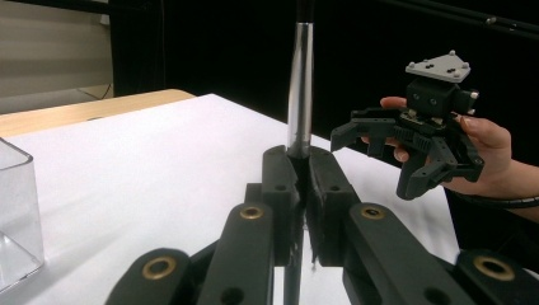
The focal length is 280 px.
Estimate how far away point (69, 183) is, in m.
0.26
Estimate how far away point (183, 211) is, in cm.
27.1
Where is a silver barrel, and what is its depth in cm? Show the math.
Location: (300, 95)
Edge pixels: (297, 158), (304, 23)
Size in pixels = √((304 − 297)² + (158 − 23)²) = 135 px
Actual size ≈ 4.3 cm
Distance from the camera = focal length × actual size ÷ size in pixels = 280 × 4.3 ÷ 135 = 8.9 cm
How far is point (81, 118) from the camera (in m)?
0.42
